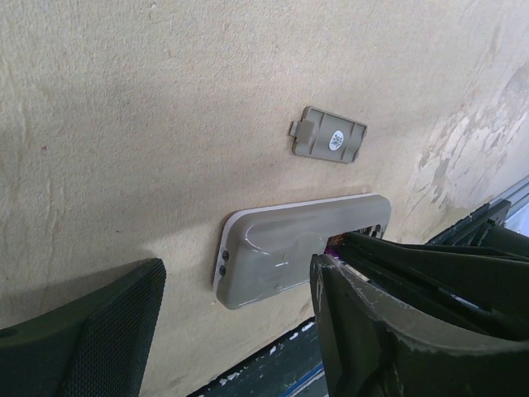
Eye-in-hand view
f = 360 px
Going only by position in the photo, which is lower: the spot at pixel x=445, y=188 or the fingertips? the fingertips
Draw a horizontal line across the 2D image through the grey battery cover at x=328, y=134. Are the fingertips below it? yes
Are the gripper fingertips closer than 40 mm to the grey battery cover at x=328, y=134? no
